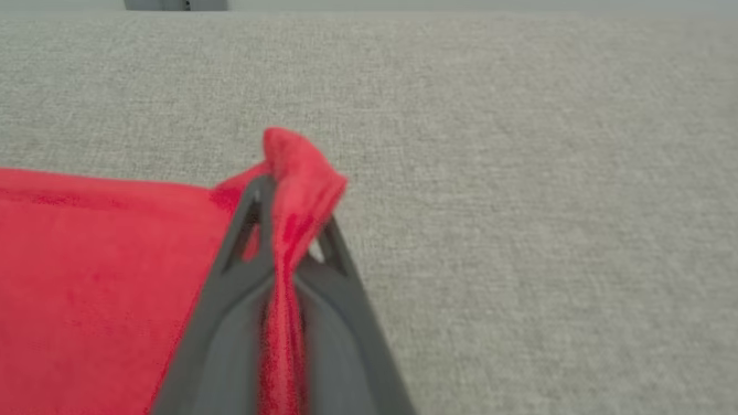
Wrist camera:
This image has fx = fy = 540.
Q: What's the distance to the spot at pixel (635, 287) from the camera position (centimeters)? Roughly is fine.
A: 17 cm
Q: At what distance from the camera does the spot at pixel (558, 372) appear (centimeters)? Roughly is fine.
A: 15 cm
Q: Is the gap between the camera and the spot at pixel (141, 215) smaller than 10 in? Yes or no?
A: yes
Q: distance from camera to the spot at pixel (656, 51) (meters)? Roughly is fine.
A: 0.26 m
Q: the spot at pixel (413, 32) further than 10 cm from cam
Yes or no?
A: yes
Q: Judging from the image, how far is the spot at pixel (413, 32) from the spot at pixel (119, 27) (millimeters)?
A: 146 mm
